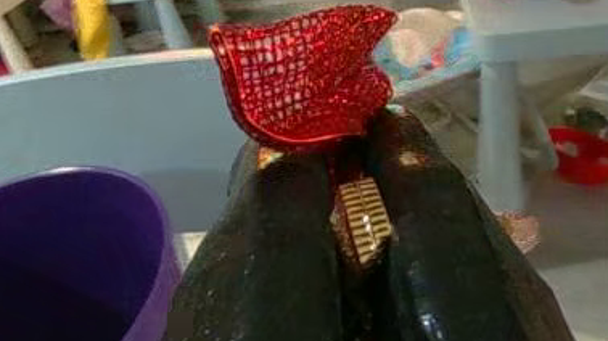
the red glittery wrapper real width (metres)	0.020
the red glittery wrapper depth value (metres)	0.078
